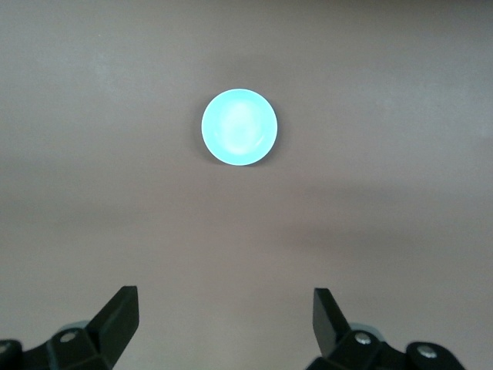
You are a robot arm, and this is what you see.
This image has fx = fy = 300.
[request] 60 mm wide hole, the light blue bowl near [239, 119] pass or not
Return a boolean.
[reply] False
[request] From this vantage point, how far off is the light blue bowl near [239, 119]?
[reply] The z-distance from the camera to the light blue bowl near [239, 119] is 504 mm.
